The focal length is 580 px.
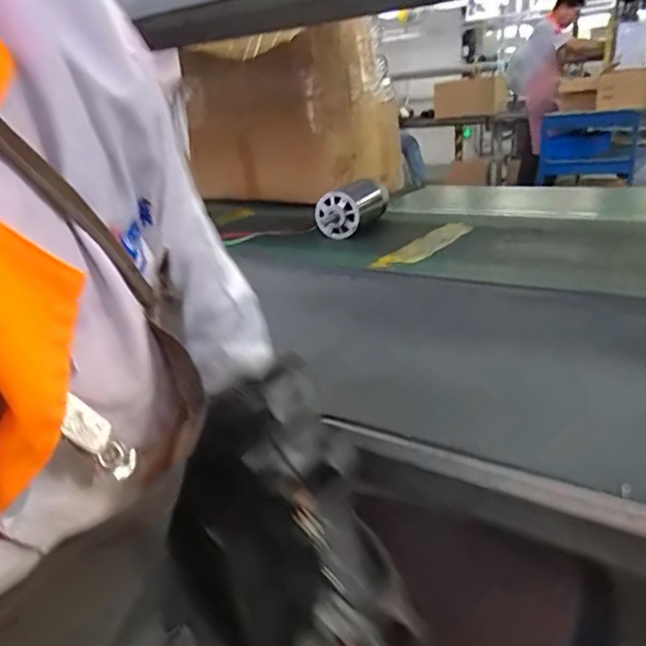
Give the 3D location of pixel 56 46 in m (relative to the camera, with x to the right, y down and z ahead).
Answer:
(-0.093, -0.096, 0.202)

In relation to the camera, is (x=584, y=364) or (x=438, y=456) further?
(x=584, y=364)

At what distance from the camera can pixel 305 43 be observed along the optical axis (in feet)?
3.942

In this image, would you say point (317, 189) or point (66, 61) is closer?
point (66, 61)

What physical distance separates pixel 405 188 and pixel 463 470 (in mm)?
1184

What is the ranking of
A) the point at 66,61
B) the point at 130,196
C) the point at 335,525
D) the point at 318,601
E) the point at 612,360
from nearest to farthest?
the point at 66,61
the point at 130,196
the point at 318,601
the point at 335,525
the point at 612,360

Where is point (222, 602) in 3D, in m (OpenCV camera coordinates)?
(-0.056, 0.155, 0.321)

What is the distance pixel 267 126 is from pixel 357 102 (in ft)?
0.673

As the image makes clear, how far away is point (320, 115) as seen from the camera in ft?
4.095

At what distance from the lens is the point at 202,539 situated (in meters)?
0.332

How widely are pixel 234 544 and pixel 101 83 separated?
24.1 cm

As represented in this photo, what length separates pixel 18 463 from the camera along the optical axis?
0.575ft

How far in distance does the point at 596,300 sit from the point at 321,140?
2.627 feet

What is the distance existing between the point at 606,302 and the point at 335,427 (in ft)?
1.163

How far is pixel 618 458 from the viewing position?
383 millimetres

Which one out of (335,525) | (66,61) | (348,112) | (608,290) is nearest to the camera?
(66,61)

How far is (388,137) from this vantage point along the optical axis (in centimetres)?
129.6

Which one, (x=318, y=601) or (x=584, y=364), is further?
(x=584, y=364)

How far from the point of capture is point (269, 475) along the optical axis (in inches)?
13.00

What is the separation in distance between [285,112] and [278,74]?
0.257 feet

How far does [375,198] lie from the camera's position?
1.102 metres

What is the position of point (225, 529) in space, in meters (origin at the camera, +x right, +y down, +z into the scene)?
(-0.055, 0.117, 0.328)

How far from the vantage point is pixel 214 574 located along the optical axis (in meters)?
0.326
